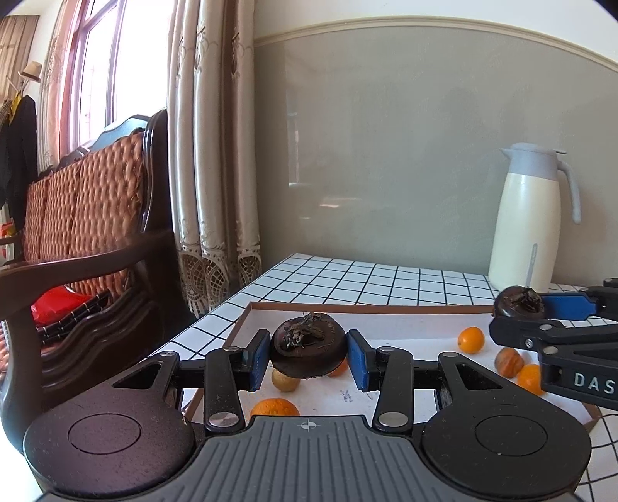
### What distance is the brownish-red fruit at (509, 362) from the camera at (centimeters)?
23.6

### Work out how far the table at (348, 278) is from the dark brown flat fruit at (308, 350). I need it in centimeters.
41.1

### From the camera, how far is the surface at (472, 200) (centimeters)?
51.9

